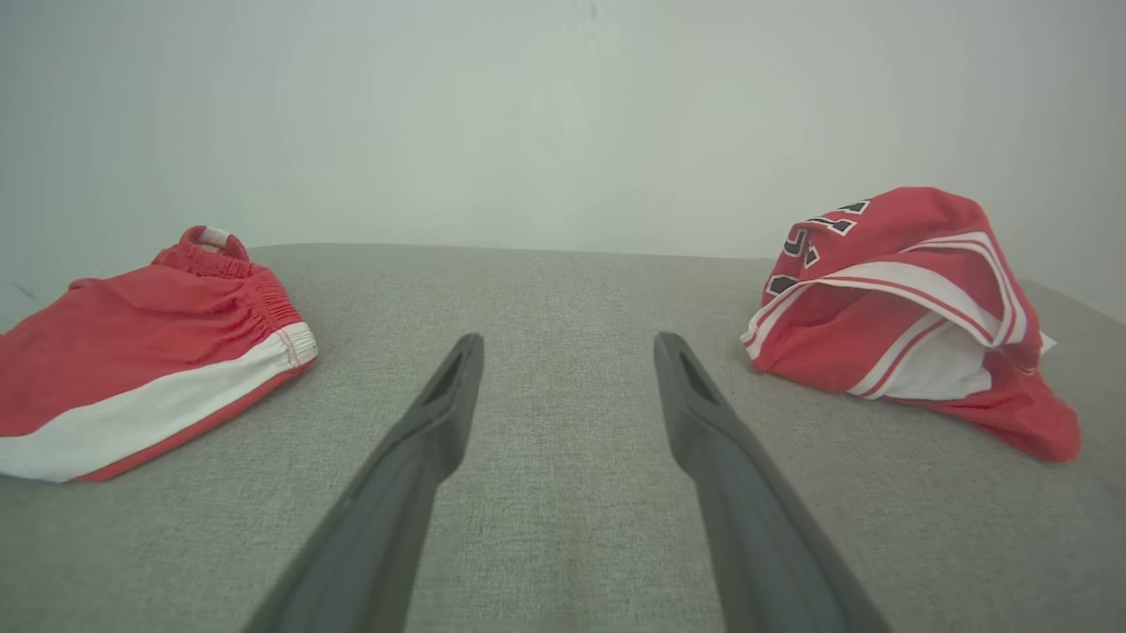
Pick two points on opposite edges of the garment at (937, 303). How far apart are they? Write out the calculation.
Physical size: about 13.0 cm
Endpoints: (906, 403), (970, 199)
Size in pixels = sqrt((970 - 906)^2 + (403 - 199)^2) = 214 px
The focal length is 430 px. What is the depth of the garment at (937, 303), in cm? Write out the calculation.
Distance from the camera = focal length * physical size / size in pixels = 430 * 13.0 / 214 = 26.1 cm
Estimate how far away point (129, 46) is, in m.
0.488
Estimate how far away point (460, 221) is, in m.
0.629
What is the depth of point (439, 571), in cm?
18.0
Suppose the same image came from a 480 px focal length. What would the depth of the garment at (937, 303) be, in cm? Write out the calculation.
Distance from the camera = focal length * physical size / size in pixels = 480 * 13.0 / 214 = 29.2 cm
